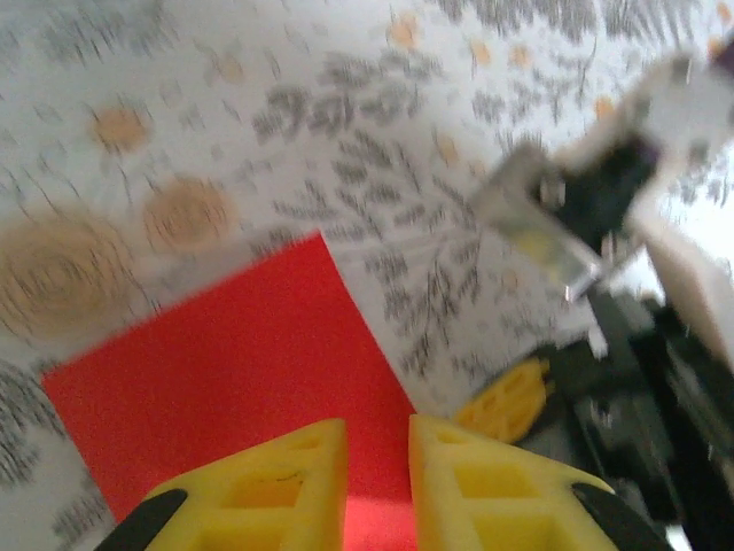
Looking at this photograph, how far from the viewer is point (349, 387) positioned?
0.518 feet

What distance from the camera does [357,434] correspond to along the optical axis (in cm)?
15.6

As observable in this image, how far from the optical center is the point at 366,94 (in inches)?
7.84

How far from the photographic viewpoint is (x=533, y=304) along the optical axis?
0.209 m

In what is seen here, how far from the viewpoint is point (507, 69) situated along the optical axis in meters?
0.243

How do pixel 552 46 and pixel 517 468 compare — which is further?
pixel 552 46

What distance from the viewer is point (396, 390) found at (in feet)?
0.544

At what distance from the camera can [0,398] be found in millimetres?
122

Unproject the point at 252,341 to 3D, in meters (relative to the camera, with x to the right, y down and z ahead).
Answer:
(-0.039, 0.021, 0.146)

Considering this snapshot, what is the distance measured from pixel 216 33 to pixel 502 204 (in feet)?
0.461

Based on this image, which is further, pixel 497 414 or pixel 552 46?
pixel 552 46

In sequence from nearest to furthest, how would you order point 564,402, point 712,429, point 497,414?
point 712,429
point 564,402
point 497,414

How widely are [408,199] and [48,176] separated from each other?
13.1 centimetres

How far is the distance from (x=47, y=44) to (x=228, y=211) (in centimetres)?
8.1

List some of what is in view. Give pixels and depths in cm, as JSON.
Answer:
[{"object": "red sheet", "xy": [231, 367], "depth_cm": 14.2}]

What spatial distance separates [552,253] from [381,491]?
10.2 cm

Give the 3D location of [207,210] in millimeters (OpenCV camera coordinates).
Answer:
(-58, -23, 158)

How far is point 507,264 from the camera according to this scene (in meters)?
0.208
